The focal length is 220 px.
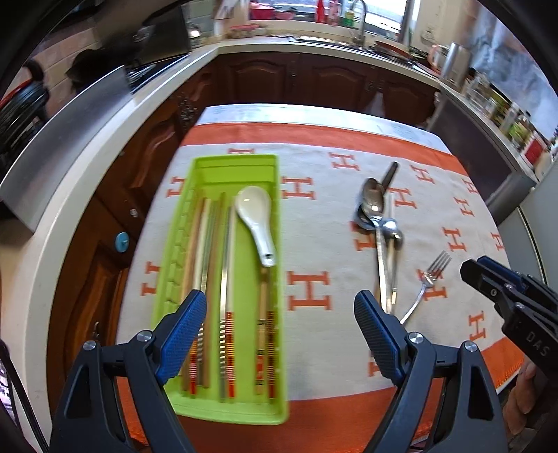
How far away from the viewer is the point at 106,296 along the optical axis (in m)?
0.272

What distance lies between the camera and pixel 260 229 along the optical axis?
0.249 m

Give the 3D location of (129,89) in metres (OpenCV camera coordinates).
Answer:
(-0.318, -0.316, 0.293)

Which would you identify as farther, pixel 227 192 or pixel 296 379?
pixel 227 192

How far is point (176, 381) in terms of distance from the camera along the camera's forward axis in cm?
16.3

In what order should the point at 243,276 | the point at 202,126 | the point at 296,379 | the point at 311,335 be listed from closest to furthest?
1. the point at 296,379
2. the point at 311,335
3. the point at 243,276
4. the point at 202,126

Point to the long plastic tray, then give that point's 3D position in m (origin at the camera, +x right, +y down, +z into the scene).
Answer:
(270, 167), at (-0.010, -0.094, 0.282)

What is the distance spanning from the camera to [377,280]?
0.768 ft

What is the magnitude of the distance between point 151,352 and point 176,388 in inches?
6.05

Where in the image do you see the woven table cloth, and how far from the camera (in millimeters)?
[313, 244], 257 millimeters

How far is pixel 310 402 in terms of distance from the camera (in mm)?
164

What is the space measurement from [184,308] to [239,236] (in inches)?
6.64

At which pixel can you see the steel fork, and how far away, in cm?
[427,278], 23.2 cm

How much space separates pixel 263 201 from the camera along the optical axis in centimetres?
26.1

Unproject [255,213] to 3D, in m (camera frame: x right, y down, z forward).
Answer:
(-0.027, -0.027, 0.257)

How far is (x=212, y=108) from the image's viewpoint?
1.469 feet

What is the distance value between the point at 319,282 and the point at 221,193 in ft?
0.576

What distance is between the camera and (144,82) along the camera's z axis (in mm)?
357

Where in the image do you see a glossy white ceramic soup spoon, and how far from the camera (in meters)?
[256, 216], 0.256 meters

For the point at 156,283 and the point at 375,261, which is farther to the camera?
the point at 375,261

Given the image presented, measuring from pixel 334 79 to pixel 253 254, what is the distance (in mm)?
932
